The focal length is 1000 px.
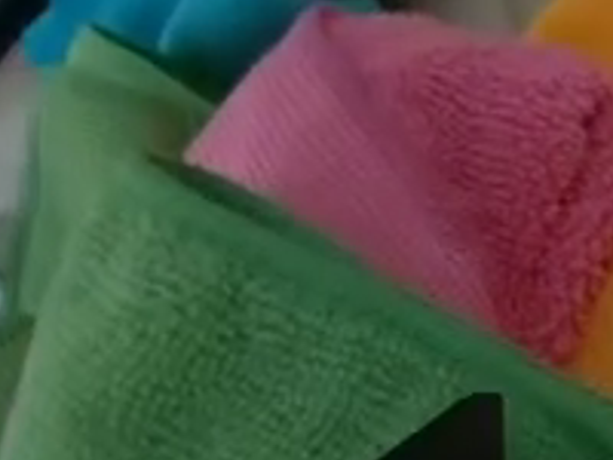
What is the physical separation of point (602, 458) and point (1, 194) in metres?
0.437

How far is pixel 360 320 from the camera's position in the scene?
0.134 m

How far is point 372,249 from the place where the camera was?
0.153 m

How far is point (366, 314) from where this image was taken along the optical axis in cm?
13.4

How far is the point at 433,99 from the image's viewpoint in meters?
0.167

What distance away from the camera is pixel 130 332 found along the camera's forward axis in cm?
14.7

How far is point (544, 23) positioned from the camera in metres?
0.200

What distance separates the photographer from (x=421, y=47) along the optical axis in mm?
176

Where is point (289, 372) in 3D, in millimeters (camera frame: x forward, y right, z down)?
(137, -2, 19)

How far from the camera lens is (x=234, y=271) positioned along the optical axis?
0.470 feet

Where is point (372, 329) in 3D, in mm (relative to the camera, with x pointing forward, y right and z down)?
(133, 9, 13)

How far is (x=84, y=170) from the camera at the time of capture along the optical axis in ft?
0.783

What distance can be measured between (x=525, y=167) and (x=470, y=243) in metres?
0.016

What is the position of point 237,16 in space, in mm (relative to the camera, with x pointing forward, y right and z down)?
(289, -17, -58)
